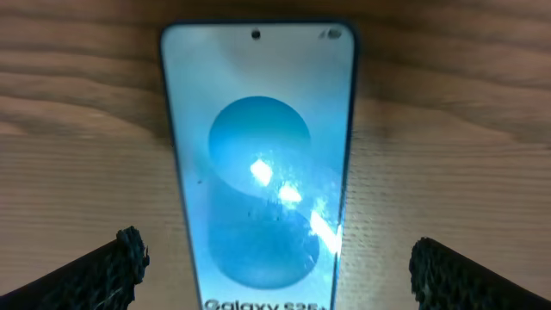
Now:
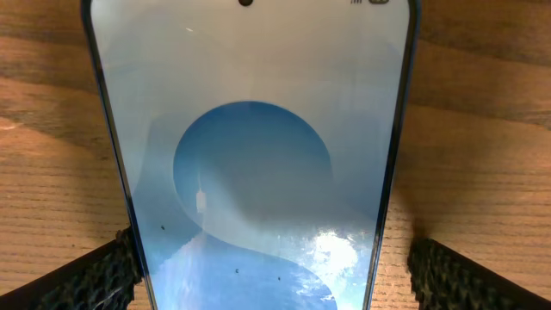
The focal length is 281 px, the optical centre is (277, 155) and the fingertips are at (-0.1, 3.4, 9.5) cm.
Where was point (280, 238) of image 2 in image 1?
[278, 188]
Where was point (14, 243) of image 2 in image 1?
[95, 198]
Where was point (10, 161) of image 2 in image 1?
[97, 138]
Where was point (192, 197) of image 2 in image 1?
[219, 160]
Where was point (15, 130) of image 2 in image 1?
[102, 117]
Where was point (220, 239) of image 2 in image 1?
[237, 190]
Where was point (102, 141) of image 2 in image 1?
[162, 124]
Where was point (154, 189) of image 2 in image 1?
[196, 155]
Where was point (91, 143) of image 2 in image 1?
[153, 126]
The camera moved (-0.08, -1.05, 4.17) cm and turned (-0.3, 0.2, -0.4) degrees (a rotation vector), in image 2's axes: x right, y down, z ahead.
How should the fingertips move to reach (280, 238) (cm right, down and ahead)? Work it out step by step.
In image 1: (278, 188)
Lens distortion: small
Without the rotation = (278, 188) rotated by (0.3, -0.2, 0.4) degrees = (277, 187)
Shift in y = 187 − 238 = -51 px
Pixels from centre = 187 − 155 = 32 px
Depth = (focal length × move down − pixels from centre × move ahead) / shift = (281 × (-1.05) − 32 × 4.17) / (-51) = (-295.05 − 133.44) / (-51) = -428.49 / (-51) = 8.4 cm
Right of the camera = (x − centre x) × depth / focal length = (280 − 277) × 8.4 / 281 = 0.1 cm
Down from the camera = (y − centre y) × depth / focal length = (238 − 155) × 8.4 / 281 = 2.5 cm
Offset = (right, down, depth) − fingertips = (0.1, 2.5, 8.4) − (-0.1, 3.4, 9.5) = (0.2, -0.9, -1.1) cm
Between the fingers? maybe
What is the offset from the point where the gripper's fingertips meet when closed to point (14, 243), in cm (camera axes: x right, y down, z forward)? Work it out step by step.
In image 1: (95, 198)
Lens distortion: small
Without the rotation = (95, 198) rotated by (0.3, -0.2, 0.4) degrees = (93, 195)
Shift in x = 93 − 14 = 79 px
Pixels from centre = 93 − 277 = -184 px
Depth = (focal length × move right − pixels from centre × move ahead) / shift = (281 × (-0.08) − (-184) × 4.17) / 79 = (-22.48 − (-767.28)) / 79 = 744.8 / 79 = 9.4 cm
Right of the camera ≈ -9.0 cm
Down from the camera ≈ 3.0 cm
Offset = (right, down, depth) − fingertips = (-9.0, 3.0, 9.4) − (-0.1, 3.4, 9.5) = (-8.9, -0.4, -0.1) cm
Between the fingers? no
